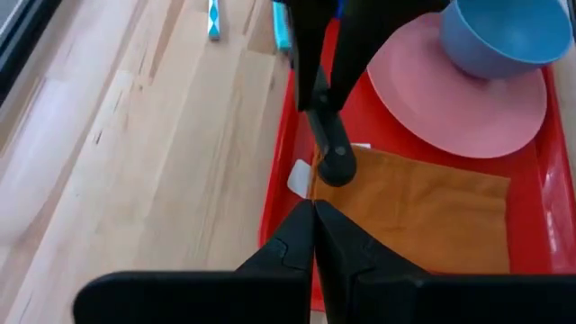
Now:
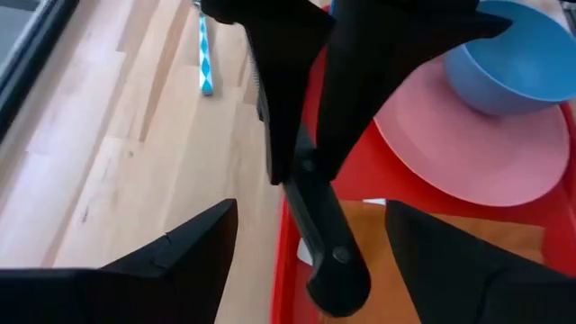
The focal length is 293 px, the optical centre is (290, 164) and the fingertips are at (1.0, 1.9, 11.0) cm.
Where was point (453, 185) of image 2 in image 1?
[435, 137]
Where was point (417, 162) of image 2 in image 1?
[404, 115]
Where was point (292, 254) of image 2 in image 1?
[283, 182]
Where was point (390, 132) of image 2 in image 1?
[382, 87]
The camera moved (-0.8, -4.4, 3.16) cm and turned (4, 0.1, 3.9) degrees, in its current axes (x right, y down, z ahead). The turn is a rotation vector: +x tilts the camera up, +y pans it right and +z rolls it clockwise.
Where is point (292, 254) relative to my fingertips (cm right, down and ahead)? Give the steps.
Match in image 1: (283, 182)
Lens distortion: small
Without the rotation = (283, 182) rotated by (-4, -0.1, -3.9) degrees = (284, 203)
Parallax in y = 203 − 254 = -51 px
Pixels from centre = 203 − 164 = 39 px
Depth = (focal length × move down − pixels from centre × move ahead) ÷ parallax = (293 × (-4.4) − 39 × 3.16) ÷ (-51) = (-1289.2 − 123.24) ÷ (-51) = -1412.44 ÷ (-51) = 27.7 cm
Right of the camera = (x − centre x) × depth ÷ focal length = (292 − 290) × 27.7 ÷ 293 = 0.2 cm
Down from the camera = (y − centre y) × depth ÷ focal length = (254 − 164) × 27.7 ÷ 293 = 8.5 cm
From the fingertips = (right, down, depth) − fingertips = (0.2, 8.5, 27.7) − (1.0, 1.9, 11.0) = (-0.8, 6.6, 16.7) cm
Between the fingers? no
